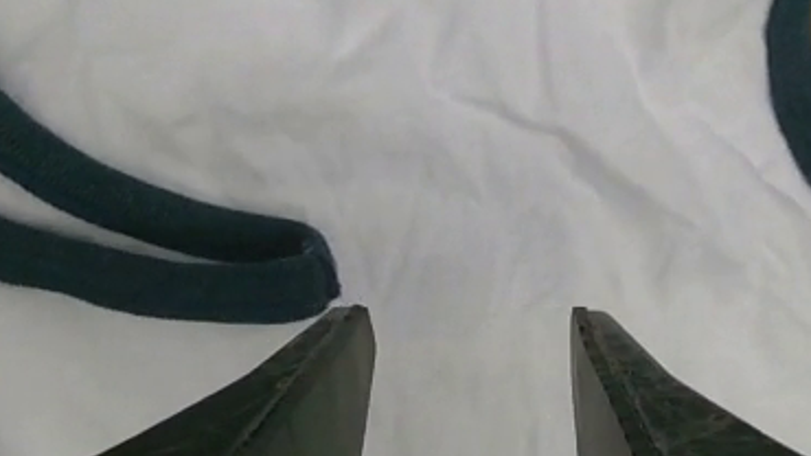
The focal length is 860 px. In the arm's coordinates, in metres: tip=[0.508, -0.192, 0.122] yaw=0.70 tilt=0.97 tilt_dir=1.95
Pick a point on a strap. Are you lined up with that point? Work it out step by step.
Strap: pixel (266, 272)
Where the gripper would land if it went straight down: (337, 293)
Gap right in the picture ≈ -0.020 m
Gap up in the picture ≈ 0.006 m
Picture right, in the arm's axes = (cos(yaw), sin(yaw)) = (cos(0.70), sin(0.70)) = (0.765, 0.644)
Picture up, in the arm's axes = (-sin(yaw), cos(yaw)) = (-0.644, 0.765)
Move = gap right × picture right + gap up × picture up = -0.020 × (0.765, 0.644) + 0.006 × (-0.644, 0.765) = (-0.019, -0.008) m
Target = tip + move = (0.508, -0.192) + (-0.019, -0.008) = (0.489, -0.200) m
Distance to move = √((-0.019)² + (-0.008)²) = 0.021 m
Lined up (within 0.02 m)? 0.021 ≥ 0.02, so no
